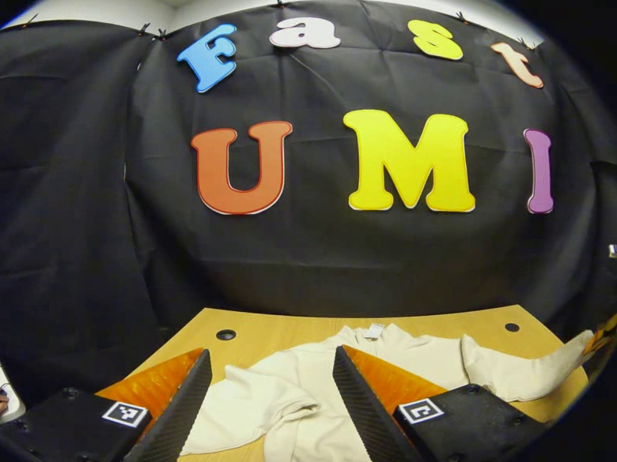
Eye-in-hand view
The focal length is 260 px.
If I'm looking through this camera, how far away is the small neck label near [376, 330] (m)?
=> 0.558m
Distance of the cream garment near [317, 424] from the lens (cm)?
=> 27.1cm
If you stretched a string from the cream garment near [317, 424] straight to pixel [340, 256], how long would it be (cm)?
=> 43.5cm
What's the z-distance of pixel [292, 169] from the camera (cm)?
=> 62.0cm
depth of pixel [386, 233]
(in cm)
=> 59.2cm
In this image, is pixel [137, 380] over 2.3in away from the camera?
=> yes
